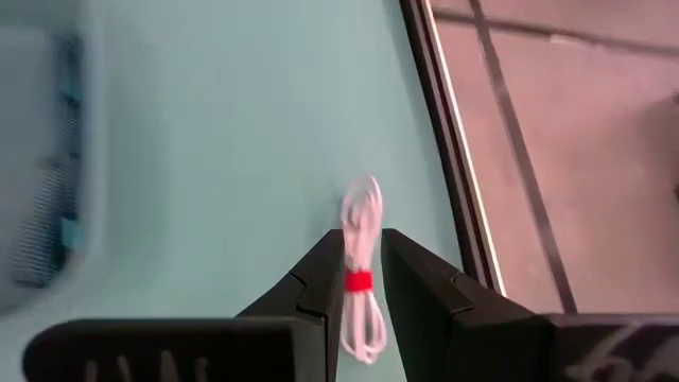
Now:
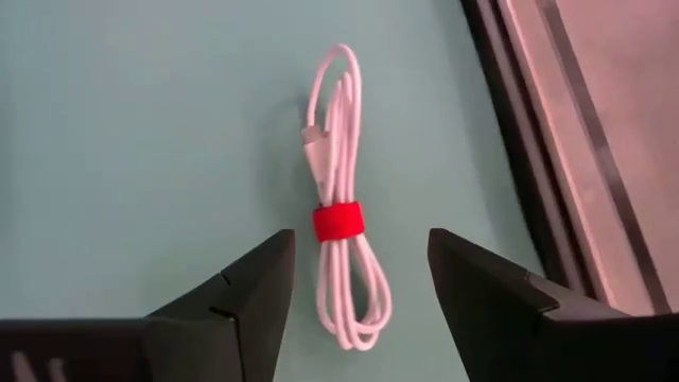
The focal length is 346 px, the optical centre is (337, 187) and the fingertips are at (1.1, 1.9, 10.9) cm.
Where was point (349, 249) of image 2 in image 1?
[361, 298]
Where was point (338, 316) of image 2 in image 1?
[357, 341]
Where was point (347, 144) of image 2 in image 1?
[368, 236]
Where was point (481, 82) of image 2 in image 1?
[445, 196]
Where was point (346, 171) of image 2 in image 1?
[368, 251]
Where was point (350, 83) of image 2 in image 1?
[372, 200]
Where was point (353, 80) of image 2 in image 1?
[376, 198]
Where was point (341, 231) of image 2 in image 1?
[360, 288]
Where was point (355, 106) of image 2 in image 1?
[378, 214]
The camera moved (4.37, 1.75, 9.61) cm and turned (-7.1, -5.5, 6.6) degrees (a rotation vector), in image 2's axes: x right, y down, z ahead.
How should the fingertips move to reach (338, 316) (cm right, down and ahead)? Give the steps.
In image 1: (357, 341)
Lens distortion: small
Without the rotation = (357, 341) rotated by (7.1, 5.5, -6.6) degrees = (404, 289)
Parallax in x = 404 - 338 = 66 px
Pixels from centre = 404 - 337 = 67 px
Depth = (focal length * move right - pixels from centre * move ahead) / parallax = (346 * 4.37 - 67 * 9.61) / 66 = (1512.02 - 643.87) / 66 = 868.15 / 66 = 13.2 cm
Right of the camera = (x - centre x) * depth / focal length = (338 - 337) * 13.2 / 346 = 0.0 cm
Down from the camera = (y - centre y) * depth / focal length = (316 - 187) * 13.2 / 346 = 4.9 cm
From the fingertips = (right, down, depth) - fingertips = (0.0, 4.9, 13.2) - (1.1, 1.9, 10.9) = (-1.1, 3.0, 2.3) cm
Is that point where the fingertips would close? no
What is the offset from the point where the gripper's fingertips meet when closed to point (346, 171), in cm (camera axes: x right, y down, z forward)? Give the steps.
In image 1: (368, 251)
Lens distortion: small
Without the rotation = (368, 251) rotated by (7.1, 5.5, -6.6) degrees = (406, 202)
Parallax in x = 406 - 346 = 60 px
Pixels from centre = 406 - 337 = 69 px
Depth = (focal length * move right - pixels from centre * move ahead) / parallax = (346 * 4.37 - 69 * 9.61) / 60 = (1512.02 - 663.09) / 60 = 848.93 / 60 = 14.1 cm
Right of the camera = (x - centre x) * depth / focal length = (346 - 337) * 14.1 / 346 = 0.4 cm
Down from the camera = (y - centre y) * depth / focal length = (171 - 187) * 14.1 / 346 = -0.7 cm
From the fingertips = (right, down, depth) - fingertips = (0.4, -0.7, 14.1) - (1.1, 1.9, 10.9) = (-0.7, -2.6, 3.2) cm
Is that point where the fingertips would close? no
